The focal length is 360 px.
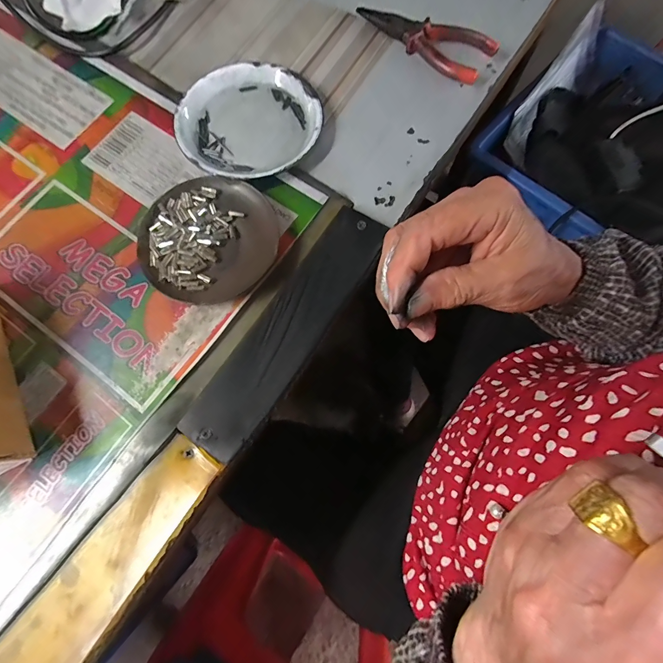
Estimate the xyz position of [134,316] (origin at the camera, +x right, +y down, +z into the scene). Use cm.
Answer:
(-16.5, -1.2, 29.8)

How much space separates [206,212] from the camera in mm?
308

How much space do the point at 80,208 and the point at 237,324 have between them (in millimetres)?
190

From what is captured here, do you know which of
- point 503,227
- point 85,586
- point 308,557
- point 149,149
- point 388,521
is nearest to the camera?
point 503,227

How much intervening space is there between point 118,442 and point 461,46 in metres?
0.479

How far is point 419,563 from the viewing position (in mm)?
359

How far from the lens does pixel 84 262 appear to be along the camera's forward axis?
1.024 ft

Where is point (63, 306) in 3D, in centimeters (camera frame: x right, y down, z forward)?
(-22.6, -2.1, 30.2)

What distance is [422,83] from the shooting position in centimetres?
35.7

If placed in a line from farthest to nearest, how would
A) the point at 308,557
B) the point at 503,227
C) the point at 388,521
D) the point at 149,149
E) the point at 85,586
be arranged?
the point at 388,521 > the point at 308,557 > the point at 149,149 > the point at 85,586 > the point at 503,227

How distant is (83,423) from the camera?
27.4cm

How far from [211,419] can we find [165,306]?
106 millimetres

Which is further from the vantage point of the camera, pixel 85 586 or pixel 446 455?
pixel 446 455

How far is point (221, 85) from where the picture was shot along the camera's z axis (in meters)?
0.355

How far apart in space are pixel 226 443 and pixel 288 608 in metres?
0.770

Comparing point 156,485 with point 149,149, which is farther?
point 149,149

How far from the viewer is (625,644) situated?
8.4 cm

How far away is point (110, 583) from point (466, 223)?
319mm

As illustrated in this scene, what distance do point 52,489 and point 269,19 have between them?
486 millimetres

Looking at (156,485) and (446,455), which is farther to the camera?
(446,455)

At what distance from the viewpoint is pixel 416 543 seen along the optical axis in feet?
1.197

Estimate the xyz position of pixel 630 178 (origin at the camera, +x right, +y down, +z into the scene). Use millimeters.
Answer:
(348, -178, 417)

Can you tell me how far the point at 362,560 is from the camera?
0.475 meters
